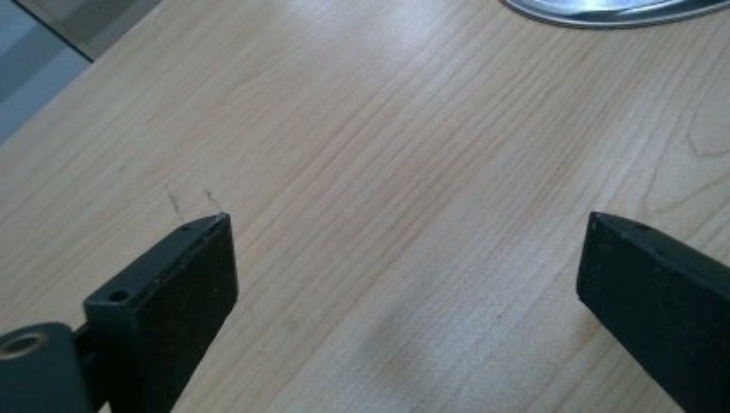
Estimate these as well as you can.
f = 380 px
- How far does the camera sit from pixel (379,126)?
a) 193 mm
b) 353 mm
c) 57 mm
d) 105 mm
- a
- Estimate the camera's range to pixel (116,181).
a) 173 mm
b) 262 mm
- b
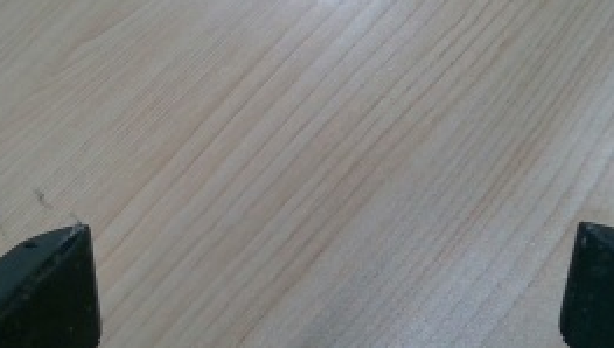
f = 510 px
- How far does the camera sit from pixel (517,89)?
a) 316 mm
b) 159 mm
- b
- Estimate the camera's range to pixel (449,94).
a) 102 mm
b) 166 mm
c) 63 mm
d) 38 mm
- b
